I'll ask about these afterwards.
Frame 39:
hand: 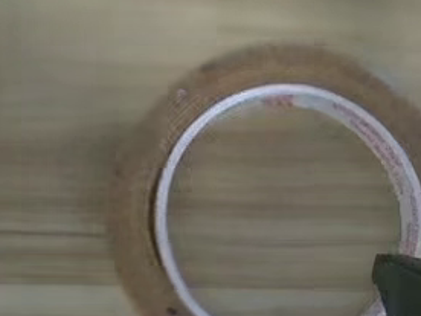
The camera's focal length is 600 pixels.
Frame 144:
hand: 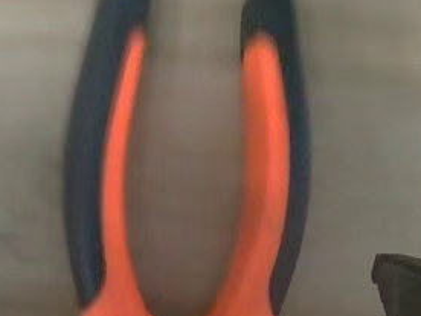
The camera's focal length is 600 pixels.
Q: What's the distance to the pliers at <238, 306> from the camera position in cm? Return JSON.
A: {"answer_cm": 13.1}
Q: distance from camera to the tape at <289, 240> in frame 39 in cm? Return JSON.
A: {"answer_cm": 18.5}
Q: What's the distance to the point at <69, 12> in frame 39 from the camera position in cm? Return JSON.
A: {"answer_cm": 18.9}
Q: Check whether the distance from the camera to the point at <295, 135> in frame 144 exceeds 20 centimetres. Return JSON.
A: {"answer": false}
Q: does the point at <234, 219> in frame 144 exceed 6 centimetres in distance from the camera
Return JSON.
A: {"answer": true}
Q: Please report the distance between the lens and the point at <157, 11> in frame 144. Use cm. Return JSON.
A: {"answer_cm": 13.7}
